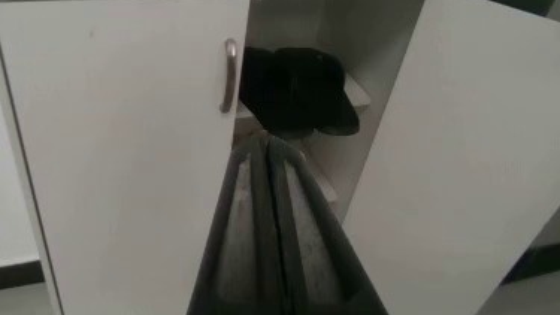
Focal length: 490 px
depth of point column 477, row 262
739 millimetres
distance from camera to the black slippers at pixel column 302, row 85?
710 millimetres
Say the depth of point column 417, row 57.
633 millimetres
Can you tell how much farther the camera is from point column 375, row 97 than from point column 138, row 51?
269 millimetres
